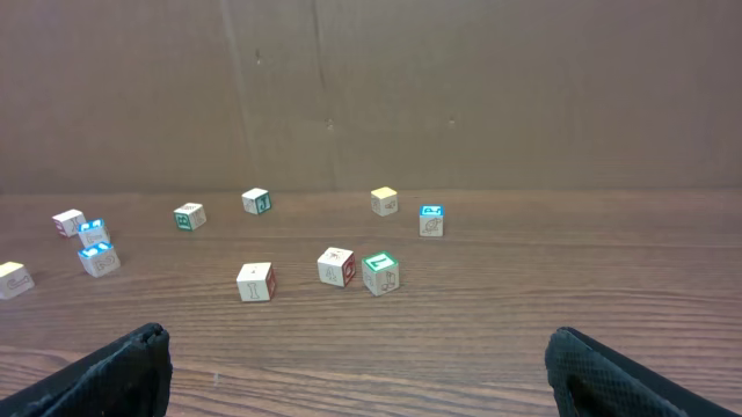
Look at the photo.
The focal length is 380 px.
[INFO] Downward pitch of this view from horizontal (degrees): 26 degrees
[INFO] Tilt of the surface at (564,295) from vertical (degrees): 90 degrees
